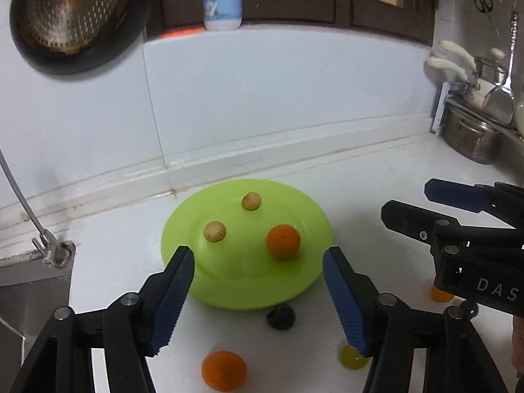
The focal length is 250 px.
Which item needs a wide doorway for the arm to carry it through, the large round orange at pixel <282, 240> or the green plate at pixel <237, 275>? the green plate
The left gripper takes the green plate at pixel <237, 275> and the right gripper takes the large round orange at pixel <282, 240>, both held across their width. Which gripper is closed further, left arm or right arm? right arm
